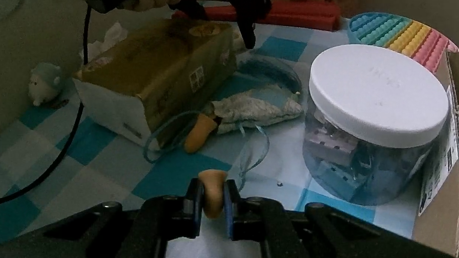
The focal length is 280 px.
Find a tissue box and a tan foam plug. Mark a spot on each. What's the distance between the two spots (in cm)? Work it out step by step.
Tissue box: at (163, 79), depth ≈ 20.0 cm
Tan foam plug: at (212, 194), depth ≈ 12.4 cm
Gap across the image ≈ 7.4 cm
Depth gap = 20.0 − 12.4 = 7.6 cm
Total distance = √(gap across the image² + depth gap²) = √(7.4² + 7.6²) = 10.6 cm
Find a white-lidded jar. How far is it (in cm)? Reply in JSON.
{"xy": [376, 109], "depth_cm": 13.4}
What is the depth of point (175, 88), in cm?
21.4
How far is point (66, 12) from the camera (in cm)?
32.0
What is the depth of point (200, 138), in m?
0.219
